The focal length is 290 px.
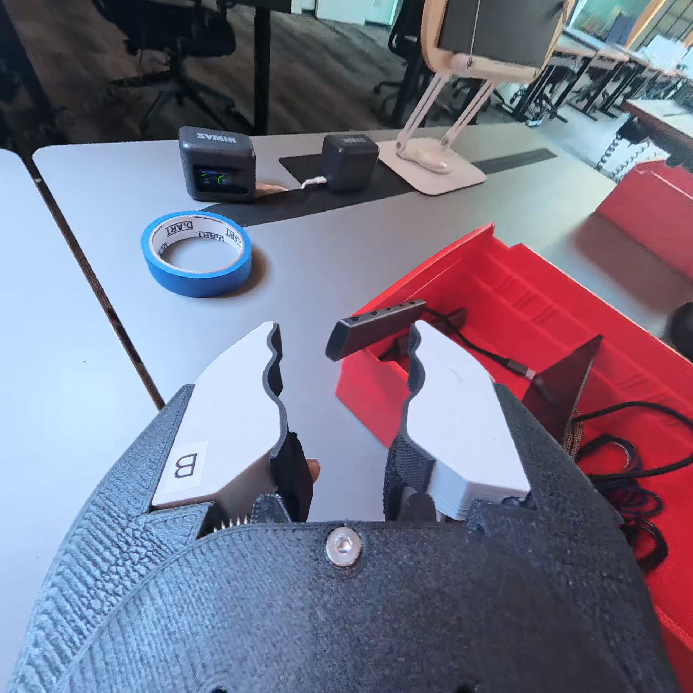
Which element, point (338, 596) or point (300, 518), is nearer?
point (338, 596)

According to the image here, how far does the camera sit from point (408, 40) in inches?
91.69

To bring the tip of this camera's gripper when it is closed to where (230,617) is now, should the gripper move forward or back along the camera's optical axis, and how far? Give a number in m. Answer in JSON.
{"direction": "back", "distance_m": 0.102}

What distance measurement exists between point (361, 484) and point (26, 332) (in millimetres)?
272

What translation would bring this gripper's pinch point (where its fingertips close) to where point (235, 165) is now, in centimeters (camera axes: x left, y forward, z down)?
(12.2, 17.7, -19.0)

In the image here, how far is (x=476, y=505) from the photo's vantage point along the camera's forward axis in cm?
6.0

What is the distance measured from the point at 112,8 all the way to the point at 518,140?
69.05 inches

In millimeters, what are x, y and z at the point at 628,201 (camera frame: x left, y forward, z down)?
(-593, 612, -306)

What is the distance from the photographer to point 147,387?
21.7cm

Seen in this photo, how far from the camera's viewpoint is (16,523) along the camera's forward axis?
160 mm

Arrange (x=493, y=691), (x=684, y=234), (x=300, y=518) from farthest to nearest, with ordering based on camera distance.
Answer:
(x=684, y=234) → (x=300, y=518) → (x=493, y=691)

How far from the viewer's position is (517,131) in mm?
868

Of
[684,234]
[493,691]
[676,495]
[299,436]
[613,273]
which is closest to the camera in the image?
[493,691]

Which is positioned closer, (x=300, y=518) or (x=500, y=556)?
(x=500, y=556)

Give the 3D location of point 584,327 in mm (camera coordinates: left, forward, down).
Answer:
(-218, 267, -18)

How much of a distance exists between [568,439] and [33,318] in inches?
17.95

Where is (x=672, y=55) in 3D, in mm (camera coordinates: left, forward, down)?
(-4756, 4241, -4241)

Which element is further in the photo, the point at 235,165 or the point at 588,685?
the point at 235,165

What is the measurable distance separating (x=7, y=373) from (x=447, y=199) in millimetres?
583

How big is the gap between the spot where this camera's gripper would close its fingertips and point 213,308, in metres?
0.175

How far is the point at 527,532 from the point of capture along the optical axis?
5.5 centimetres

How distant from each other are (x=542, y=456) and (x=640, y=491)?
1.013 ft

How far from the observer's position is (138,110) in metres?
1.654

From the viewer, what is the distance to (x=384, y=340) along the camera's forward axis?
0.237 m

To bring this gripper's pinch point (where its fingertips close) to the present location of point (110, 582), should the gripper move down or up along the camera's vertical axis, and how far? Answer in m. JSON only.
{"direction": "down", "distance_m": 0.049}

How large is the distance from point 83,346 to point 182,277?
3.46 inches

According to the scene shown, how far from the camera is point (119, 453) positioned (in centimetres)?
18.9
